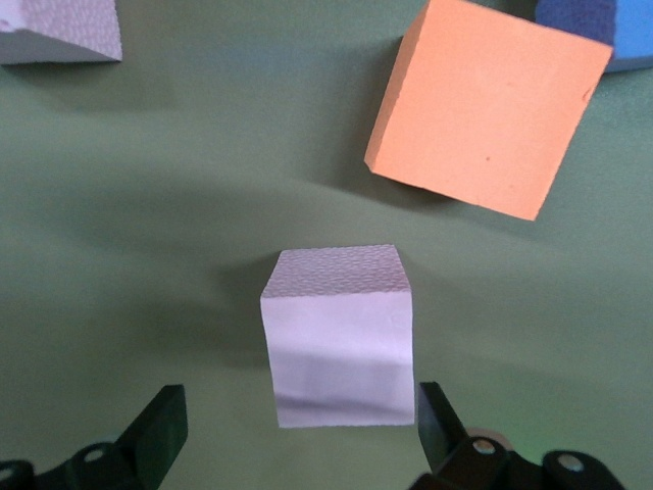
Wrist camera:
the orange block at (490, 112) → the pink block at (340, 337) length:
9.2 cm
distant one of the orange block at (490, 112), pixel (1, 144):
pixel (1, 144)
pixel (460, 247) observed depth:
20.3 cm
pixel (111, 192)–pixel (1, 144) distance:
5.8 cm
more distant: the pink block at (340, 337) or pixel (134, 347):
pixel (134, 347)
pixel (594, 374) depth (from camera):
22.1 cm
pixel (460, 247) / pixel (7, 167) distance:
23.5 cm
